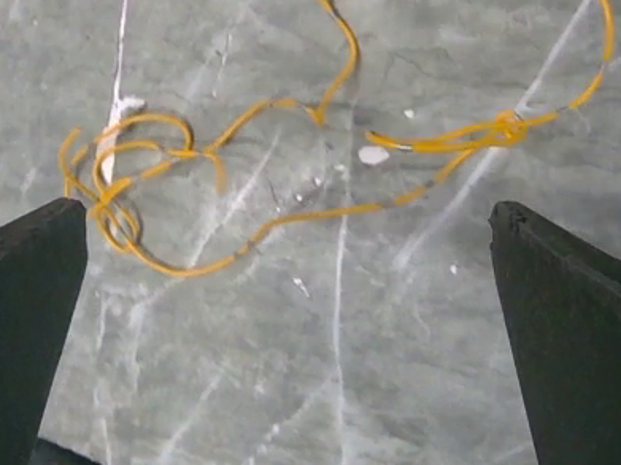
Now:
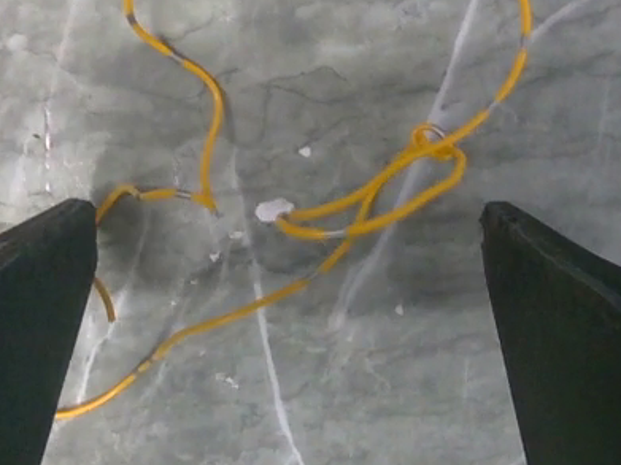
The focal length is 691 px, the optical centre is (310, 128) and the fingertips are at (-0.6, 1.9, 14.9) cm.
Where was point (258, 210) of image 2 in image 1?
[361, 152]
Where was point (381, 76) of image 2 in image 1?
[484, 67]
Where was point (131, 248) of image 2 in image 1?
[259, 155]
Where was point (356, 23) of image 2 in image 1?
[473, 19]
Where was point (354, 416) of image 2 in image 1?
[394, 353]
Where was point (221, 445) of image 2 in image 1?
[282, 342]
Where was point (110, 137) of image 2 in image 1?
[267, 65]
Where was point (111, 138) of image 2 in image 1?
[268, 67]
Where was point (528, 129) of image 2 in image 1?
[597, 140]
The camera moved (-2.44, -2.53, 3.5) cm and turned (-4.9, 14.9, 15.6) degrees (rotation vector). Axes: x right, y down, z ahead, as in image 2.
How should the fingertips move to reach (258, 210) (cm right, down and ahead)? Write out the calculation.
In image 1: (361, 152)
Lens distortion: small
Without the rotation = (361, 152) rotated by (4.9, -14.9, -15.6) degrees = (178, 103)
Disparity in y = 103 - 210 = -107 px
Pixels from centre = 103 - 128 = -25 px
Depth = (focal length * move down - pixels from centre * move ahead) / disparity = (691 * (-2.53) - (-25) * 3.5) / (-107) = (-1748.23 - (-87.5)) / (-107) = -1660.73 / (-107) = 15.5 cm
Right of the camera = (x - centre x) * depth / focal length = (258 - 310) * 15.5 / 691 = -1.2 cm
Down from the camera = (y - centre y) * depth / focal length = (210 - 128) * 15.5 / 691 = 1.8 cm
Offset = (right, down, depth) - fingertips = (-1.2, 1.8, 15.5) - (-0.6, 1.9, 14.9) = (-0.6, -0.1, 0.6) cm
Would closing now pinch that exact spot? yes
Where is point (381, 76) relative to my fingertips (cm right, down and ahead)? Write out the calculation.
In image 1: (484, 67)
Lens distortion: small
Without the rotation = (484, 67) rotated by (4.9, -14.9, -15.6) degrees = (274, -10)
Disparity in x = 274 - 381 = -107 px
Pixels from centre = 274 - 310 = -36 px
Depth = (focal length * move right - pixels from centre * move ahead) / disparity = (691 * (-2.44) - (-36) * 3.5) / (-107) = (-1686.04 - (-126)) / (-107) = -1560.04 / (-107) = 14.6 cm
Right of the camera = (x - centre x) * depth / focal length = (381 - 310) * 14.6 / 691 = 1.5 cm
Down from the camera = (y - centre y) * depth / focal length = (76 - 128) * 14.6 / 691 = -1.1 cm
Offset = (right, down, depth) - fingertips = (1.5, -1.1, 14.6) - (-0.6, 1.9, 14.9) = (2.1, -3.0, -0.3) cm
Would closing now pinch that exact spot? no
